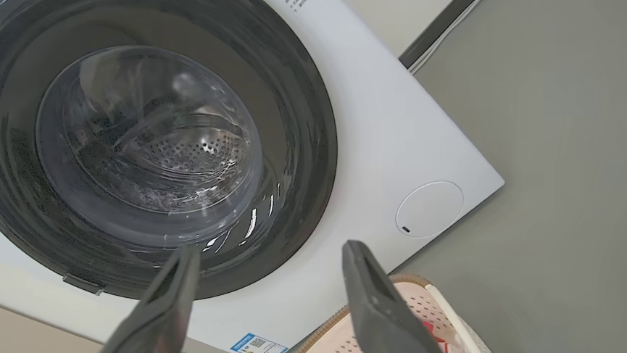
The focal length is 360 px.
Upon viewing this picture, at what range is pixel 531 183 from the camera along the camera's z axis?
1.969 feet

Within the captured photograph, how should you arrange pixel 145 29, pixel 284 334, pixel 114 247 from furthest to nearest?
pixel 284 334, pixel 114 247, pixel 145 29

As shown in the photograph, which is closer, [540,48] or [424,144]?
[424,144]

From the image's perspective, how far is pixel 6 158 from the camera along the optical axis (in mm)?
418

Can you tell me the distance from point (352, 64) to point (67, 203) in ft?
1.457

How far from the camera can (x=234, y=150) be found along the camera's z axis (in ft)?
1.677

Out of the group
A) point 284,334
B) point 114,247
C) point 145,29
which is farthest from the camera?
point 284,334

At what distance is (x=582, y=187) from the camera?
544mm

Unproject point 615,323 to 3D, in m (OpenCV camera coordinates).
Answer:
(0.337, 0.166, 0.430)

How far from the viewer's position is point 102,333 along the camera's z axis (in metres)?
1.382

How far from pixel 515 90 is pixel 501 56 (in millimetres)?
114

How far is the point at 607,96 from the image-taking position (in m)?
0.592

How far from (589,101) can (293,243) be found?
50.8cm

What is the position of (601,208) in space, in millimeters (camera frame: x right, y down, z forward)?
(374, 43, 511)

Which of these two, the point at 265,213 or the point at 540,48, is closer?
the point at 265,213

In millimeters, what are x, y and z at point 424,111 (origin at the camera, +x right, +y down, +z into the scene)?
(146, -85, 509)

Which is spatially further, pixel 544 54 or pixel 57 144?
pixel 544 54

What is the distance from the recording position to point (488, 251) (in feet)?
1.929

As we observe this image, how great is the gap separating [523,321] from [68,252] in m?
0.648

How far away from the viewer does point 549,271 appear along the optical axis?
512mm

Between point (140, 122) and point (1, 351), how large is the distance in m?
1.404

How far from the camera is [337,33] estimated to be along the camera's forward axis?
0.427 meters

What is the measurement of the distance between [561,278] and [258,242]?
408 millimetres
